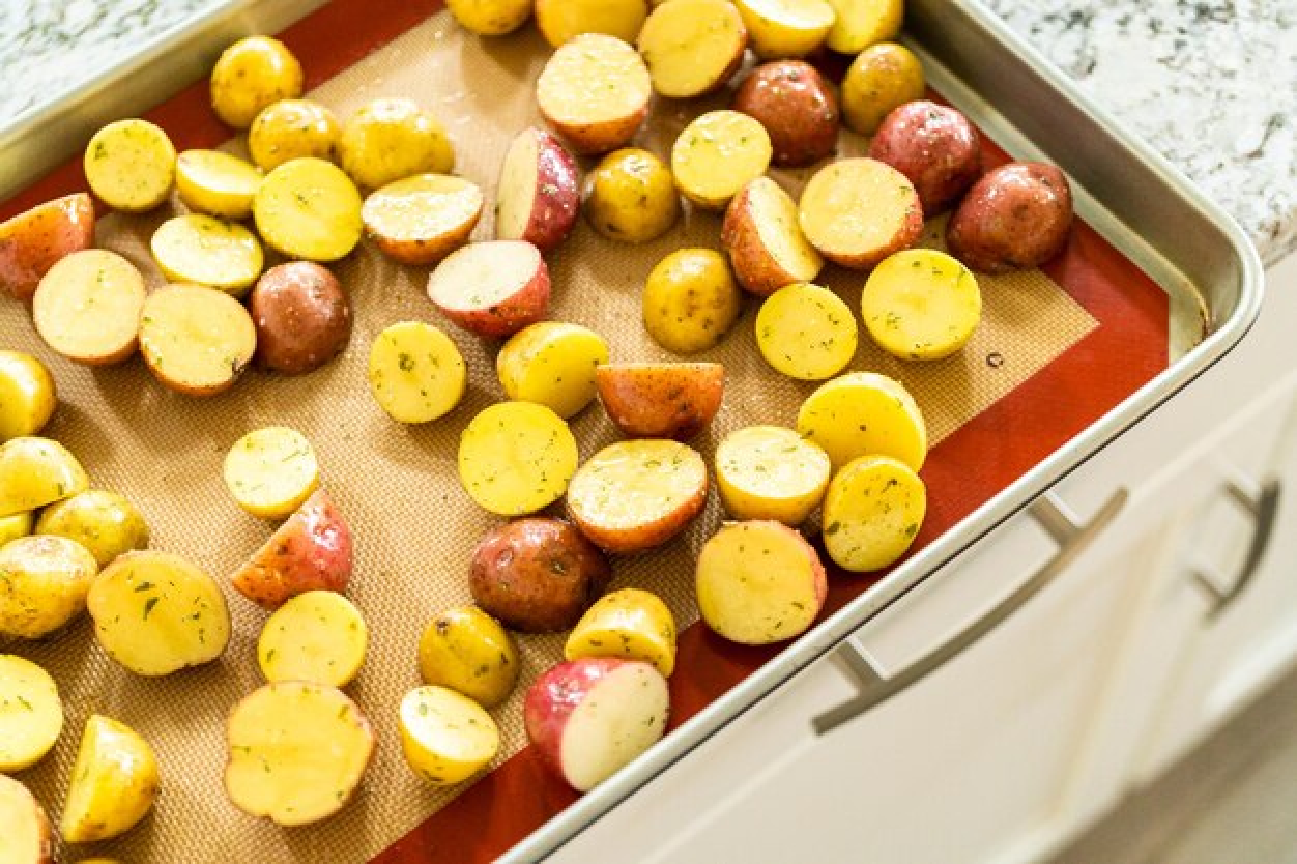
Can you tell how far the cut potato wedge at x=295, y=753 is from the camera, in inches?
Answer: 30.0 inches
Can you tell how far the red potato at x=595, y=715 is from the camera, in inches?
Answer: 29.7 inches
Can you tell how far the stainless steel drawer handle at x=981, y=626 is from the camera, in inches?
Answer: 33.9 inches
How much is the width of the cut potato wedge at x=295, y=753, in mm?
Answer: 47 millimeters
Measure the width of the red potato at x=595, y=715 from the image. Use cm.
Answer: 4.7 centimeters
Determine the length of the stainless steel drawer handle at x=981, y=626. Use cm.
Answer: 14.1 centimeters
